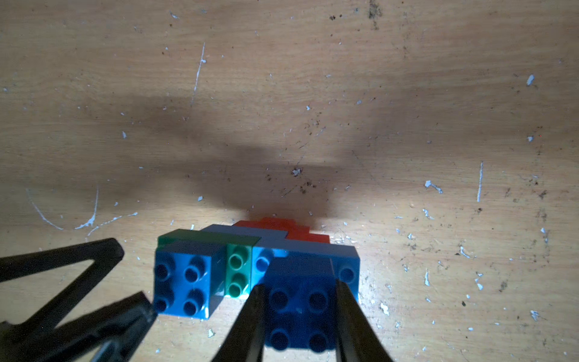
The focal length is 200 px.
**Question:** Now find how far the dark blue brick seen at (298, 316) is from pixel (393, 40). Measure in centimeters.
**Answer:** 21.0 centimeters

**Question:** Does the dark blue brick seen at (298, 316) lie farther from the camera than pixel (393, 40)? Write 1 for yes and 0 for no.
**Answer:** 0

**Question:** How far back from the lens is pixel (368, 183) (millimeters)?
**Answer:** 183 millimeters

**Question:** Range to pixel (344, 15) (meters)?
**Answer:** 0.183 meters

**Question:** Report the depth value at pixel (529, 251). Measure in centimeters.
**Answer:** 16.7 centimeters

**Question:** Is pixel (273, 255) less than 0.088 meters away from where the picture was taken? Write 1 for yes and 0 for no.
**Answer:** 0

